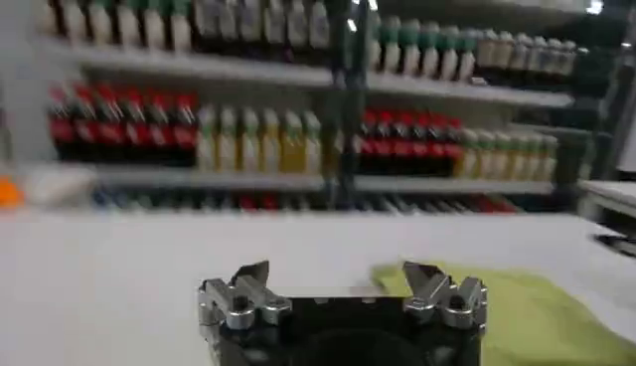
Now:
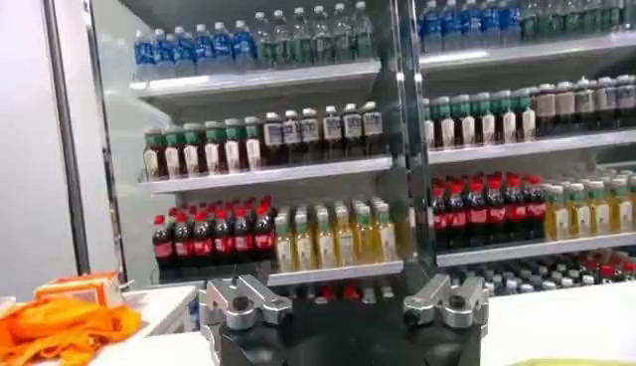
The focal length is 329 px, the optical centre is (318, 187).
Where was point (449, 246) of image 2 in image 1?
[369, 172]
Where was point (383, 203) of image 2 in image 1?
[316, 120]
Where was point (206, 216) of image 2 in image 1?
[119, 100]
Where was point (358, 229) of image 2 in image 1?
[286, 142]
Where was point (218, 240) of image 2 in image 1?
[130, 128]
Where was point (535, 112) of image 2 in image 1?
[474, 58]
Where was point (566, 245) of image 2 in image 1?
[467, 186]
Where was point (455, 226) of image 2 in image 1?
[380, 155]
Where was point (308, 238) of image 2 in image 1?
[233, 143]
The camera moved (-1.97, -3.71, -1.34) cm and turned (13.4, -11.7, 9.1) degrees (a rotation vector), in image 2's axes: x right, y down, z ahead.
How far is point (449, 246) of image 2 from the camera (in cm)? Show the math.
Match in image 1: (369, 172)
Lens distortion: small
Without the rotation = (369, 172) rotated by (-13.4, 11.7, -9.1) degrees = (445, 237)
Parallax in y = 237 - 246 = -9 px, too small to triangulate
Depth by eye: about 116.8 cm
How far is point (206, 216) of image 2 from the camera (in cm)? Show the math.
Match in image 1: (119, 100)
Lens distortion: small
Without the rotation = (119, 100) rotated by (-13.4, 11.7, -9.1) degrees = (201, 207)
Parallax in y = 207 - 216 = -9 px, too small to triangulate
Depth by eye: about 117.1 cm
